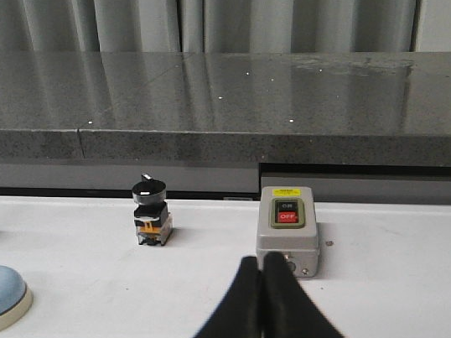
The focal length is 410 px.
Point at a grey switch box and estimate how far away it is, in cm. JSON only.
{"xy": [287, 220], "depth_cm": 39.7}
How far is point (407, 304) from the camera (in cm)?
36.5
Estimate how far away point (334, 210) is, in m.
0.514
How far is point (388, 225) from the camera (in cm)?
48.0
